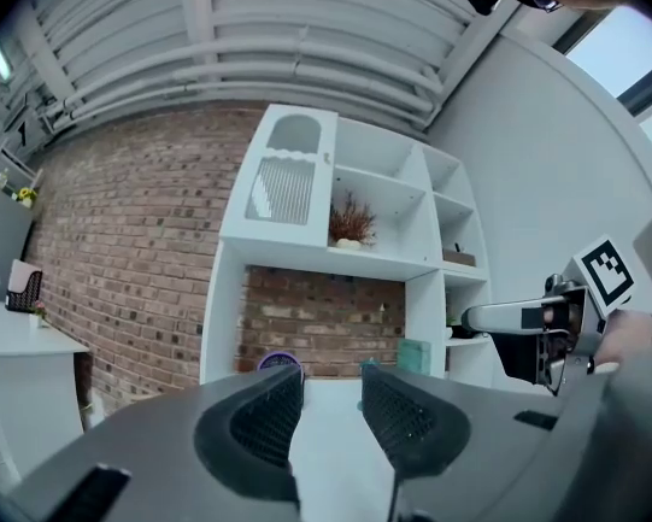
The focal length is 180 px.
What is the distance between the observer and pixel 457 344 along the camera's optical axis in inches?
19.95

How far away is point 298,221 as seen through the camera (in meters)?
0.512

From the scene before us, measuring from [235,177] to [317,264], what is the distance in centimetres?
67.8

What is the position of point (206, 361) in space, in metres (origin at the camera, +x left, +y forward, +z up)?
(0.302, 0.372, -0.246)

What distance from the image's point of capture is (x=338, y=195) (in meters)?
0.747

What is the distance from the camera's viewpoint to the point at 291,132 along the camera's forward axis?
627mm

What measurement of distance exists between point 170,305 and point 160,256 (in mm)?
243

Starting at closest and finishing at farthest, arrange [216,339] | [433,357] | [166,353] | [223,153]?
[216,339] → [433,357] → [166,353] → [223,153]

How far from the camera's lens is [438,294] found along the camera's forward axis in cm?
55.2

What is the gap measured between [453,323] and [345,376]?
567mm

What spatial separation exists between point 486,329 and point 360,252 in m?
0.405

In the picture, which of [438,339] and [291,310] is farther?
[291,310]

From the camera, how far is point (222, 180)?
857 mm

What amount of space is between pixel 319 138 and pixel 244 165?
297 millimetres

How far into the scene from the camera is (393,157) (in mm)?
872

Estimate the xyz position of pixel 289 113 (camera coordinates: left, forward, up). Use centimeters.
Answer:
(15.0, 64.7, 61.3)

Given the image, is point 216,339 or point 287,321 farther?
point 287,321

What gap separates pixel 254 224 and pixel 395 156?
812 millimetres

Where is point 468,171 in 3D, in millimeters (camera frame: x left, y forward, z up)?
(-909, 946, 594)

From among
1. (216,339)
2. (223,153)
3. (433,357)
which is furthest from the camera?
(223,153)

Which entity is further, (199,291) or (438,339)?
(199,291)

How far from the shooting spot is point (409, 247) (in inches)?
29.50

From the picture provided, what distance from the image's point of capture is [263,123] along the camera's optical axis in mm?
607
